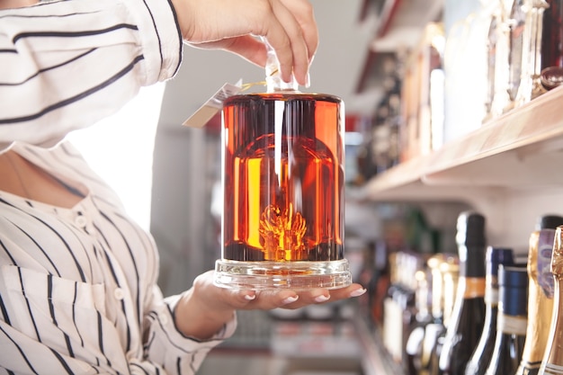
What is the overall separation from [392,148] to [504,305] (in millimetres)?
1247

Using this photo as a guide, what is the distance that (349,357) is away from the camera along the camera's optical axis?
10.1 ft

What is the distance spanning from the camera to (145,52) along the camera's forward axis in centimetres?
55

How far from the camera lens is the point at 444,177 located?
1.19m

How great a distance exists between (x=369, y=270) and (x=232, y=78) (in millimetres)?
1883

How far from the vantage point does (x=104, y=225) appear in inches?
35.4

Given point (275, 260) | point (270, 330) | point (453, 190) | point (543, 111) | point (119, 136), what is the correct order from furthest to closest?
point (270, 330) > point (119, 136) > point (453, 190) > point (275, 260) > point (543, 111)

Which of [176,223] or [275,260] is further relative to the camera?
[176,223]

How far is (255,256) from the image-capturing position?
0.70m

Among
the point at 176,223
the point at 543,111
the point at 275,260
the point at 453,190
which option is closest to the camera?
the point at 543,111

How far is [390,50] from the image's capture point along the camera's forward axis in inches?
84.7

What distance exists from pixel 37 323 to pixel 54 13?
0.40m

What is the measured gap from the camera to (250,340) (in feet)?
11.3

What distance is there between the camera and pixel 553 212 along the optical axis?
116cm

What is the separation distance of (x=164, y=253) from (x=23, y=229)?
3.38m

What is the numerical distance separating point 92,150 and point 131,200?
0.31 m

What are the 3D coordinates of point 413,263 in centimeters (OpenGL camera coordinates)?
(33, -19, -161)

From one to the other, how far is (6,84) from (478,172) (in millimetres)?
830

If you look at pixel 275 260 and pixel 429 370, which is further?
pixel 429 370

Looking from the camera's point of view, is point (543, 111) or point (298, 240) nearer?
point (543, 111)

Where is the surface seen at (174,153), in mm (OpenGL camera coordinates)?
(-708, 227, -4324)

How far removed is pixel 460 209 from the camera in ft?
7.00

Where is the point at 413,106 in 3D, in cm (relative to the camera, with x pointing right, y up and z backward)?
(31, 19, -153)
